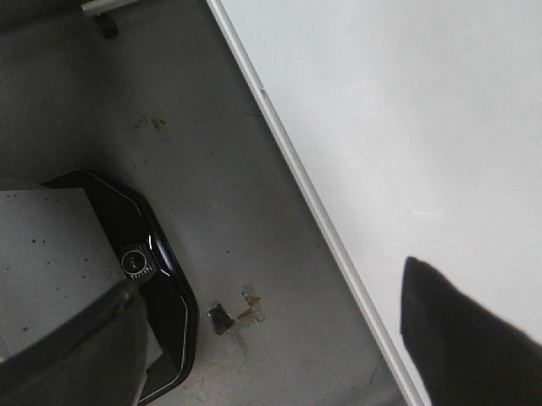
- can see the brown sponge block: No.
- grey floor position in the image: x=221, y=169
